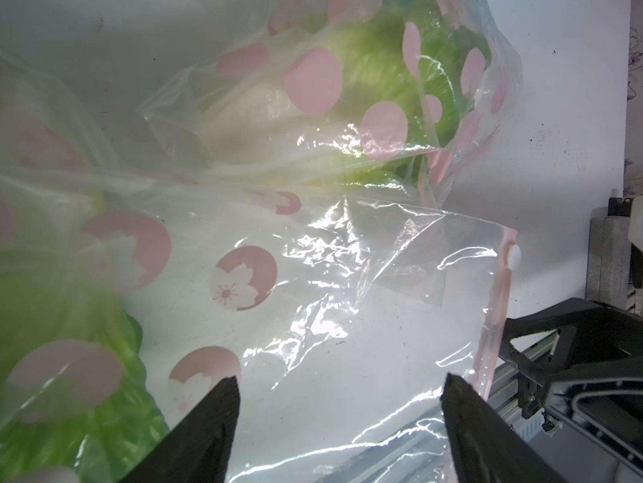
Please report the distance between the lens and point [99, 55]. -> Approx. 6.5 in.
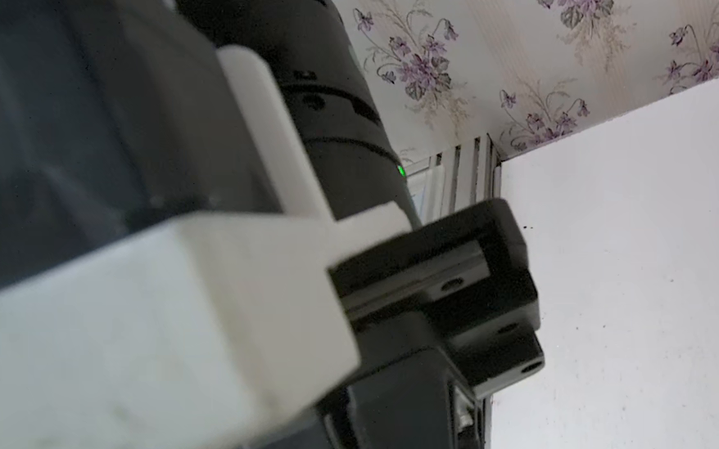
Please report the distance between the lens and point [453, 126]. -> Approx. 29.5 in.
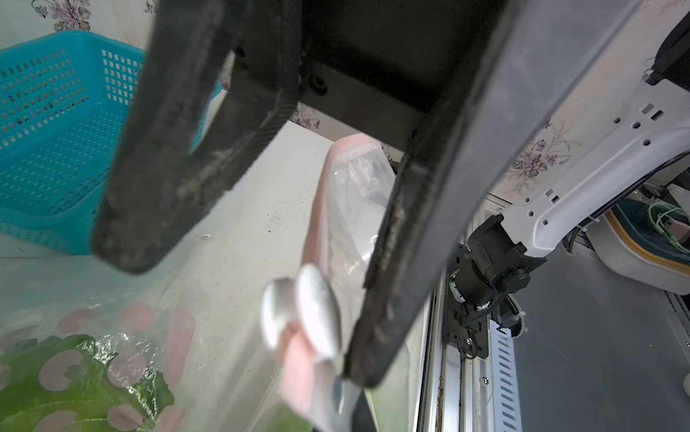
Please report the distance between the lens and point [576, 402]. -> Approx. 16.5 in.
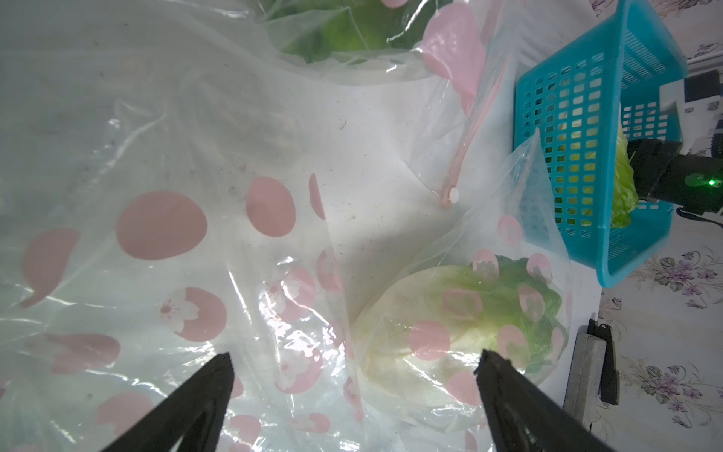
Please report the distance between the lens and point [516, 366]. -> Approx. 6.6 in.
